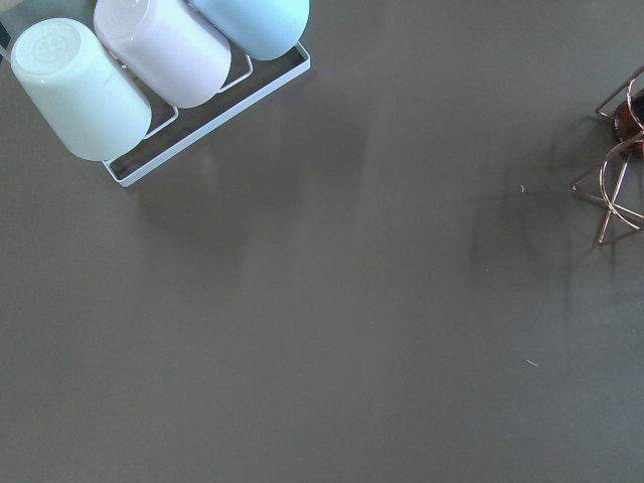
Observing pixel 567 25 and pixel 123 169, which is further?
pixel 567 25

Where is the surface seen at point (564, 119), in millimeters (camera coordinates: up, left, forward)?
(127, -246, 476)

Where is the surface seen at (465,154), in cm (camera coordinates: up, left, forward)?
(8.9, -14.2, 46.7)

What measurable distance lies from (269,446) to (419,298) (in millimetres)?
186

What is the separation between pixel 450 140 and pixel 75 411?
431 millimetres

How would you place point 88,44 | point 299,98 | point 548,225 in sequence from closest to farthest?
point 88,44, point 548,225, point 299,98

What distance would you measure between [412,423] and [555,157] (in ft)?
0.962

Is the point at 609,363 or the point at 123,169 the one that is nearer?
the point at 609,363

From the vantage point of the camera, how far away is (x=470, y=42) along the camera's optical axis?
0.497 metres

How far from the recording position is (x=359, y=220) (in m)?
0.451

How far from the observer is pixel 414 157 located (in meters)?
0.466

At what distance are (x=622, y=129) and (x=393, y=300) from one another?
11.05 inches

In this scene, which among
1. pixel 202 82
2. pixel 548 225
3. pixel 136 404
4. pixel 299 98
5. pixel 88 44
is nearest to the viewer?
pixel 88 44

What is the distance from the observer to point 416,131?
1.552ft

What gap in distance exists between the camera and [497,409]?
0.409 metres

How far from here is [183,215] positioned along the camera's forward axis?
453 millimetres

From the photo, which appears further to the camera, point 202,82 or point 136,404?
point 136,404

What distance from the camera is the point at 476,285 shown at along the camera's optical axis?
1.429 ft

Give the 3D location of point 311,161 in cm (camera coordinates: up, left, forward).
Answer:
(8.2, 1.1, 46.6)

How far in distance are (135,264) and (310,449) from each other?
0.762 feet

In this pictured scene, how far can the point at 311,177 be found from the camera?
462 mm

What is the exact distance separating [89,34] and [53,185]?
0.200 m

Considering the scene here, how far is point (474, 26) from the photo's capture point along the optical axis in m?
0.502
